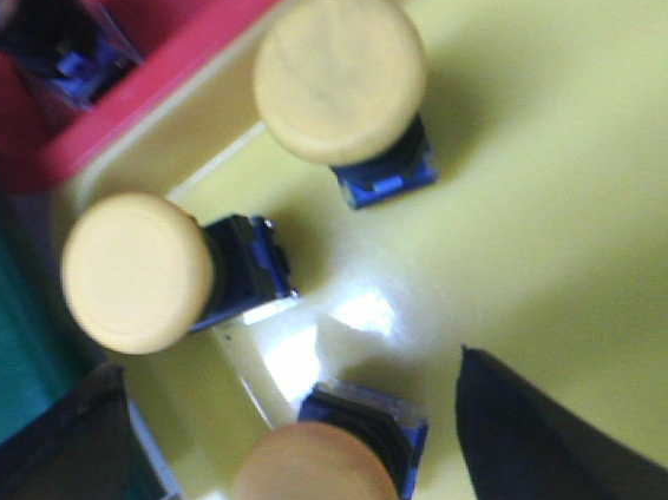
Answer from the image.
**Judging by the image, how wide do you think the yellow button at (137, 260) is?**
3.8 centimeters, roughly.

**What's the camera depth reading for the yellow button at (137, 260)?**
Maybe 13.8 centimeters.

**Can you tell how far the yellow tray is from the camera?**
18.7 centimeters or so.

